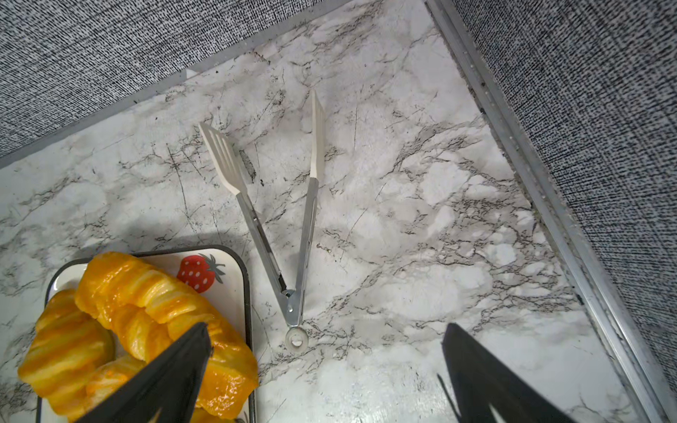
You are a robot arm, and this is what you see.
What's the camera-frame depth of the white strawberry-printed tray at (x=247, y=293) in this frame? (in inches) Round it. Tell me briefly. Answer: Roughly 11 in from the viewpoint.
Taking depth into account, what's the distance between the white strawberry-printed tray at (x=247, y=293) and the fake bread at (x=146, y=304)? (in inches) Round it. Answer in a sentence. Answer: That's roughly 4 in.
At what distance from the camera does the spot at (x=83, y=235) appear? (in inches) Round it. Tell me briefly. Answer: Depth: 13 in.
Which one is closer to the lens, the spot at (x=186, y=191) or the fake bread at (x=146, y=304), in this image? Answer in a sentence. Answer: The nearer one is the fake bread at (x=146, y=304).
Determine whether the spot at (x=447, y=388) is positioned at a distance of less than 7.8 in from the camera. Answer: no
